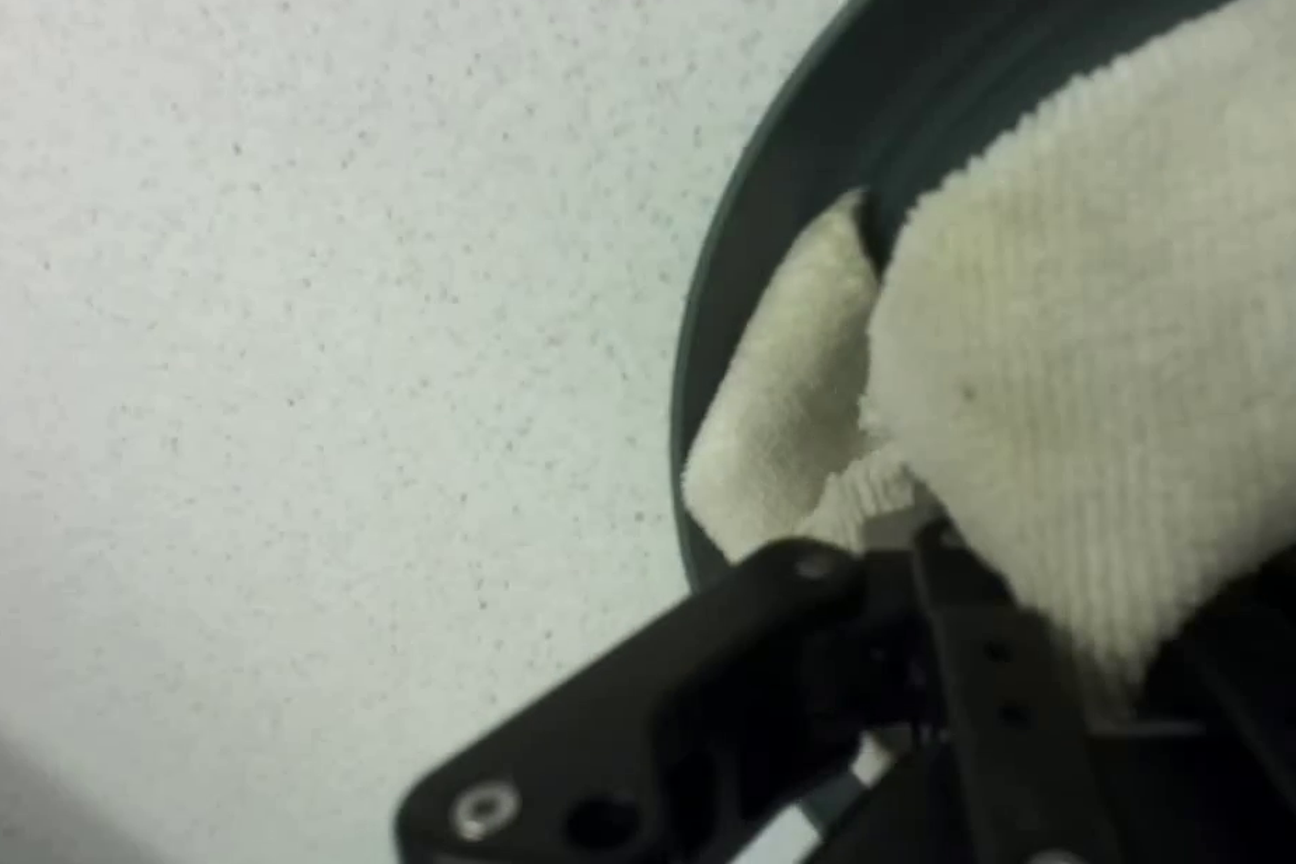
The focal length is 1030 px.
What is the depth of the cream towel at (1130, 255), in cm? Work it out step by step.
Actual size ≈ 5.8 cm
Edges: (1044, 101), (1290, 542)
Size in pixels = √((1290 − 1044)² + (542 − 101)²) = 505 px
Depth = focal length × actual size ÷ size in pixels = 1030 × 5.8 ÷ 505 = 11.8 cm
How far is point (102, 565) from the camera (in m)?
0.345
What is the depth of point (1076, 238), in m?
0.122
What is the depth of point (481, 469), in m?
0.267
